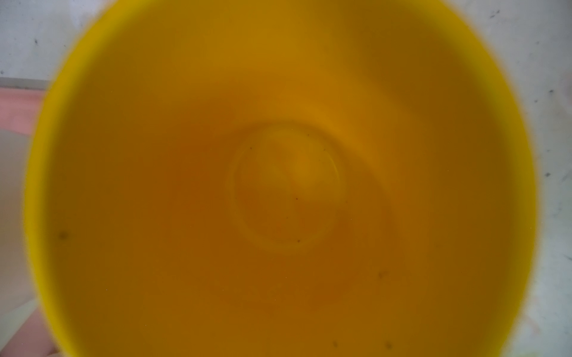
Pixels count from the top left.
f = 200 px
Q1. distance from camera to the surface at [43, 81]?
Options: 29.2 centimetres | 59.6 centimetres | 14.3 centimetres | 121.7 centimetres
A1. 14.3 centimetres

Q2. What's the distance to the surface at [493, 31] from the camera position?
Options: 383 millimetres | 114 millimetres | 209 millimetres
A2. 114 millimetres

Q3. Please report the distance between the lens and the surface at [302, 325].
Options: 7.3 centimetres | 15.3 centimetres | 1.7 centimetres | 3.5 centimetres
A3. 7.3 centimetres

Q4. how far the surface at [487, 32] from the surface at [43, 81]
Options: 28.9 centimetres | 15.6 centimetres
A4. 28.9 centimetres

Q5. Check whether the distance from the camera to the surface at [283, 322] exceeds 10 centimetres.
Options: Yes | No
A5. No

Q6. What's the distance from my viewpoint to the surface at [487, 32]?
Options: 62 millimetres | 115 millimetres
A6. 115 millimetres

